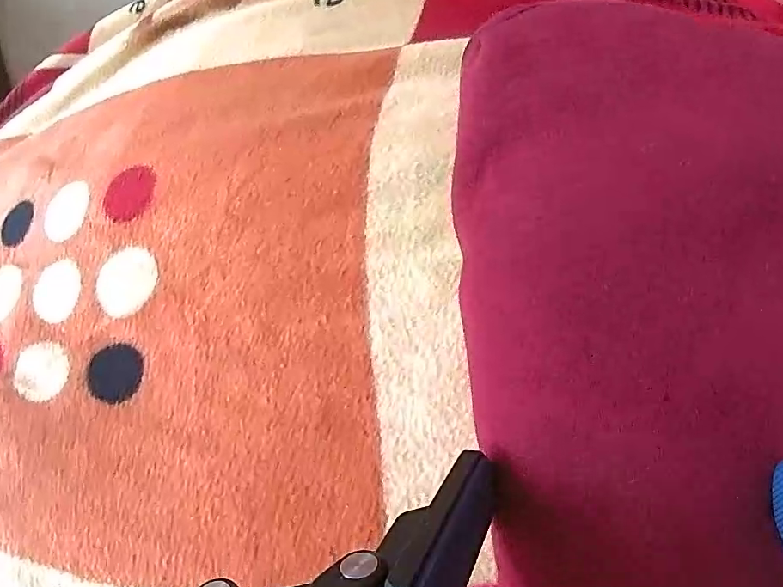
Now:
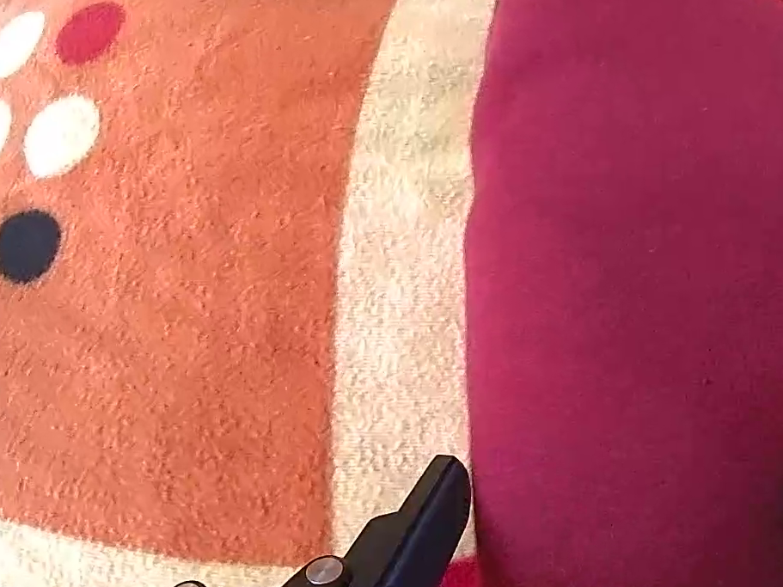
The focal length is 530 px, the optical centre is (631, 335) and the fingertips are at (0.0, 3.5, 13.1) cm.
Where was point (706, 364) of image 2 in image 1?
[678, 379]
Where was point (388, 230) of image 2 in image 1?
[407, 314]
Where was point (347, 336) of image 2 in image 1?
[387, 408]
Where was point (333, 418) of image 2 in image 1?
[383, 477]
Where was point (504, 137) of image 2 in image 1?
[479, 213]
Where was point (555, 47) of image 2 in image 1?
[511, 126]
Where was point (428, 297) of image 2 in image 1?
[449, 364]
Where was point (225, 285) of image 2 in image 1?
[283, 382]
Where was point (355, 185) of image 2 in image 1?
[373, 282]
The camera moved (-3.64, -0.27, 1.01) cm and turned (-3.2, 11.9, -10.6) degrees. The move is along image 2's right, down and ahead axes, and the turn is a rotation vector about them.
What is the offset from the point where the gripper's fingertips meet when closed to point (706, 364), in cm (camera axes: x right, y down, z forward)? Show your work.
In image 1: (678, 379)
Lens distortion: small
Without the rotation = (678, 379) rotated by (3.2, -11.9, 10.6) degrees = (562, 347)
Parallax in x = 562 - 706 = -144 px
Pixels from centre = 562 - 631 = -69 px
Depth = (focal length · move right - pixels from centre · move ahead) / parallax = (530 · (-3.64) - (-69) · 1.01) / (-144) = (-1929.2 - (-69.69)) / (-144) = -1859.51 / (-144) = 12.9 cm
Right of the camera = (x - centre x) · depth / focal length = (706 - 631) · 12.9 / 530 = 1.8 cm
Down from the camera = (y - centre y) · depth / focal length = (364 - 335) · 12.9 / 530 = 0.7 cm
Offset = (right, down, depth) - fingertips = (1.8, 0.7, 12.9) - (0.0, 3.5, 13.1) = (1.8, -2.8, -0.2) cm
Would the fingertips close on that exact spot? no
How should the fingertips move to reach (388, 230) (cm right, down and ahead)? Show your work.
In image 1: (407, 314)
Lens distortion: large, but it mostly cancels out here
Without the rotation = (407, 314) rotated by (3.2, -11.9, 10.6) degrees = (273, 223)
Parallax in x = 273 - 388 = -115 px
Pixels from centre = 273 - 631 = -358 px
Depth = (focal length · move right - pixels from centre · move ahead) / parallax = (530 · (-3.64) - (-358) · 1.01) / (-115) = (-1929.2 - (-361.58)) / (-115) = -1567.62 / (-115) = 13.6 cm
Right of the camera ≈ -6.8 cm
Down from the camera ≈ -3.0 cm
Offset = (right, down, depth) - fingertips = (-6.8, -3.0, 13.6) - (0.0, 3.5, 13.1) = (-6.8, -6.5, 0.5) cm
Would the fingertips close on that exact spot? no
